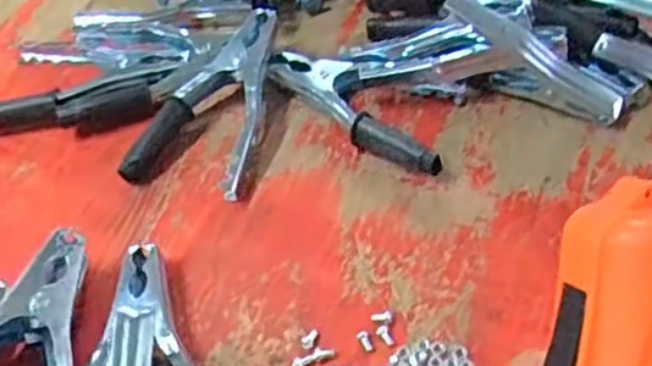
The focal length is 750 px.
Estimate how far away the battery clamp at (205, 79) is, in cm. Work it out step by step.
Edge pixels: (276, 13), (224, 198)
Real size ≈ 12.8 cm
Apparent size = √((276 - 224)² + (198 - 13)²) = 192 px
Depth = focal length × real size / apparent size = 750 × 12.8 / 192 = 50.0 cm
